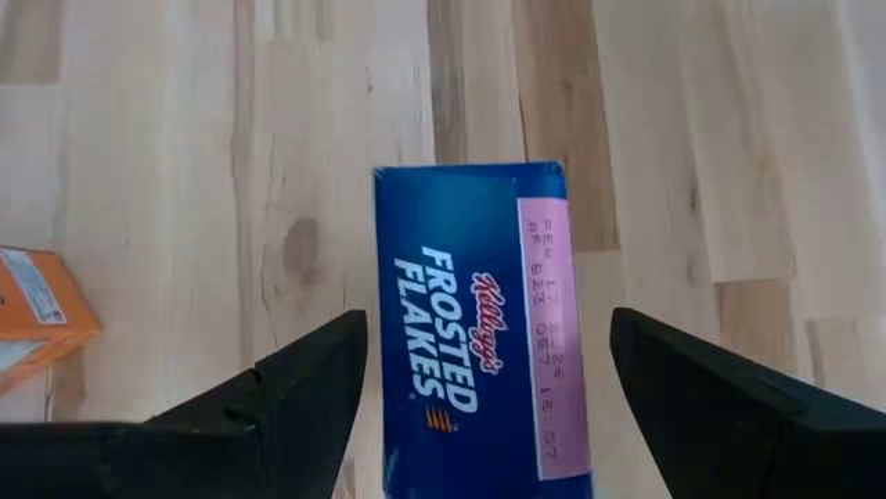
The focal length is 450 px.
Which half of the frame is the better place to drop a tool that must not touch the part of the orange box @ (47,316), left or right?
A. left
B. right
B
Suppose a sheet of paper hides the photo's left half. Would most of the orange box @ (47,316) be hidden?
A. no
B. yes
B
